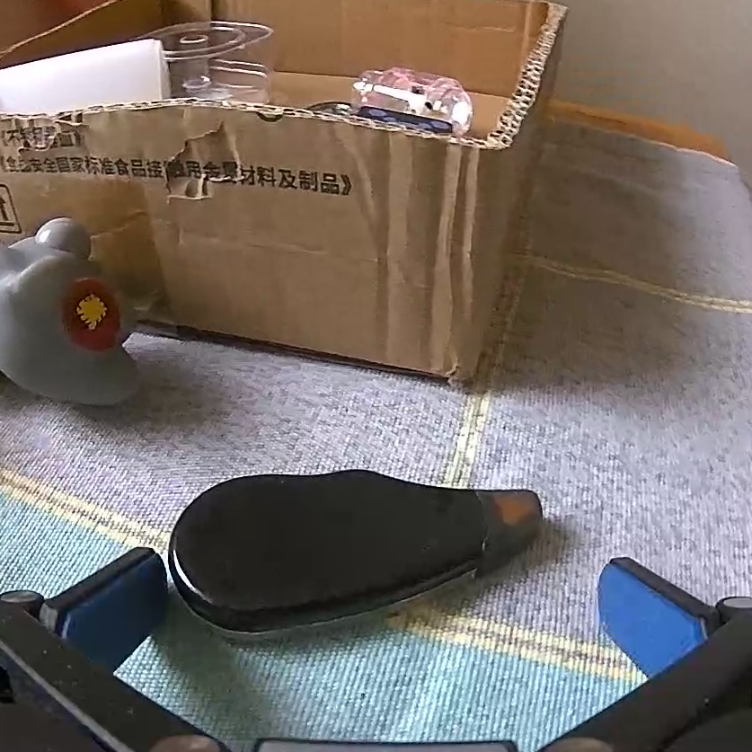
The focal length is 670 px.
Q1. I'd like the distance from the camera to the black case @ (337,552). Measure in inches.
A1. about 5.3 inches

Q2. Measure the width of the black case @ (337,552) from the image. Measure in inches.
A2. about 1.2 inches

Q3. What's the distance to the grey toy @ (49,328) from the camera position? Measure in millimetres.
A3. about 158 millimetres

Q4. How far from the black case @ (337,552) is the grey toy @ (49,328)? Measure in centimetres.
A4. about 9.5 centimetres

